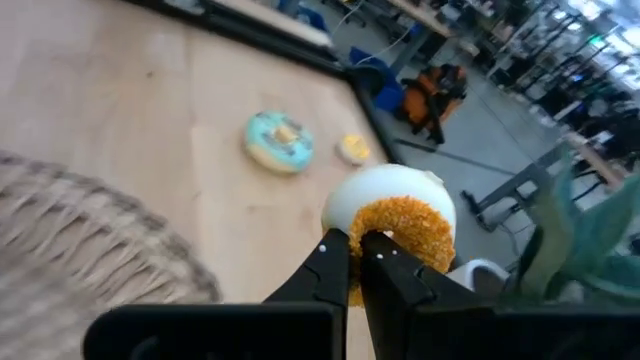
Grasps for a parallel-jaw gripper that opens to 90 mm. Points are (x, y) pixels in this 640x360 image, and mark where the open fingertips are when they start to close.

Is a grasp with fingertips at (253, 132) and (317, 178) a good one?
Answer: No

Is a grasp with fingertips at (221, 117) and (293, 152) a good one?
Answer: No

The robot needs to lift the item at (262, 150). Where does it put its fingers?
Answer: [[242, 125], [308, 167]]

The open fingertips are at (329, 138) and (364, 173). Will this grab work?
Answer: No

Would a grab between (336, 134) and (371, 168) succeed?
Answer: Yes

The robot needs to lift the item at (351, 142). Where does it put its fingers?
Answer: [[333, 137], [369, 167]]

